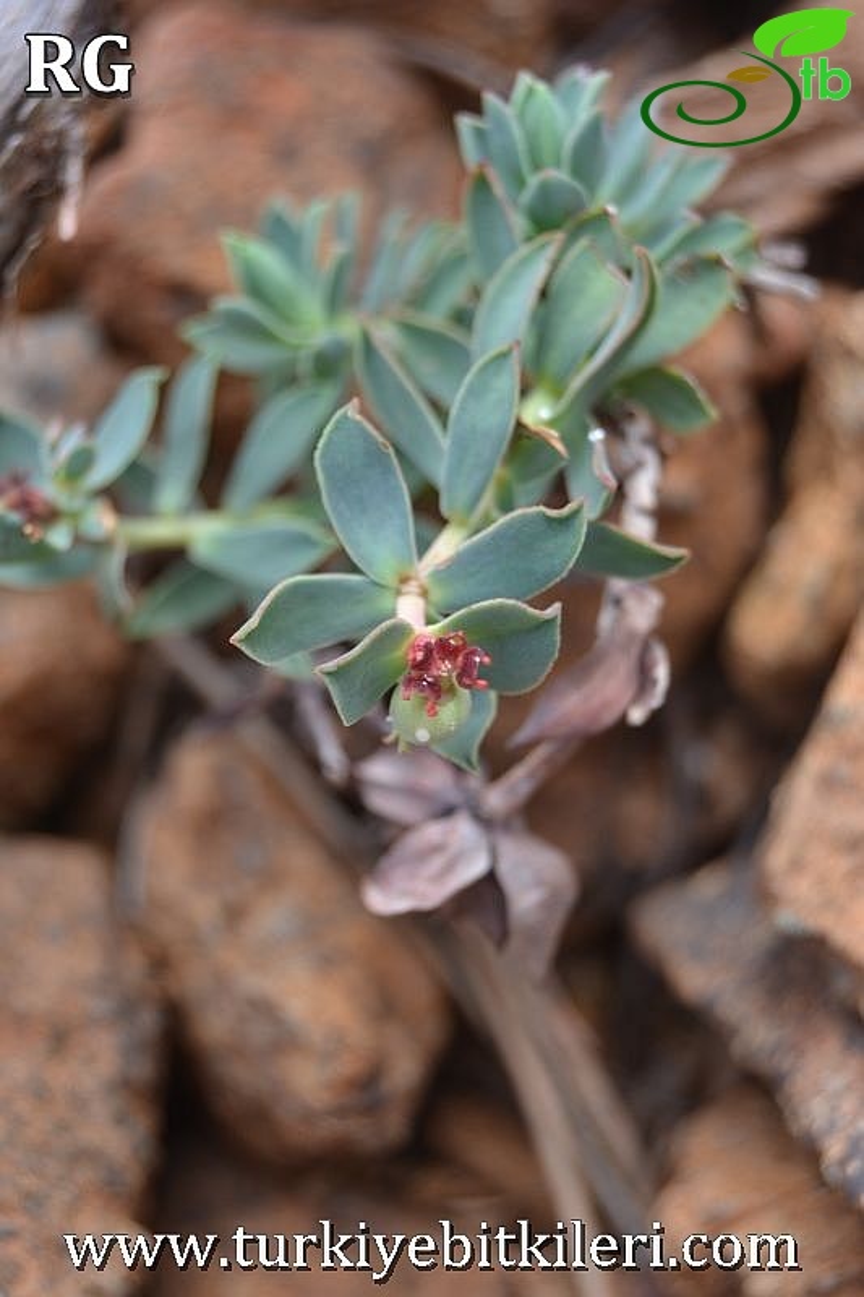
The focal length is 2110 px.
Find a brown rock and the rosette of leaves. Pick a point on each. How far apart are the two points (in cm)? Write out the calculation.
Brown rock: at (279, 967), depth ≈ 17.8 cm
Rosette of leaves: at (594, 268), depth ≈ 14.6 cm
Difference in the image plane ≈ 5.8 cm
Depth difference = 17.8 - 14.6 = 3.2 cm
Straight-line distance = √(difference in the image plane² + depth difference²) = √(5.8² + 3.2²) = 6.6 cm
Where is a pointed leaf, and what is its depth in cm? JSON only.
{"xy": [611, 344], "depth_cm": 14.4}
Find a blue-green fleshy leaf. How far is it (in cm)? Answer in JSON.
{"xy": [367, 498], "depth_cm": 13.4}
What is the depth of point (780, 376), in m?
0.191
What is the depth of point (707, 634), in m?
0.189
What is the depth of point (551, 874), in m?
0.152
